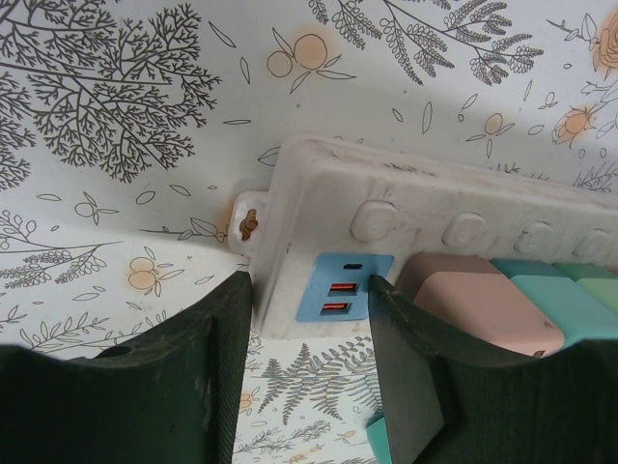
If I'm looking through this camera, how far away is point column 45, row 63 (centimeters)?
10.4 cm

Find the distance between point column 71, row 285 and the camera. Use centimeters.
14.4 cm

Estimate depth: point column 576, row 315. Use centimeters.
13.7 cm

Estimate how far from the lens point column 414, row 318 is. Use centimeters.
9.5 cm

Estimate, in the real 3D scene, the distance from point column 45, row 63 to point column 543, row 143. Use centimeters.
20.0 cm

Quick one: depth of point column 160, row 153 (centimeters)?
12.7 cm

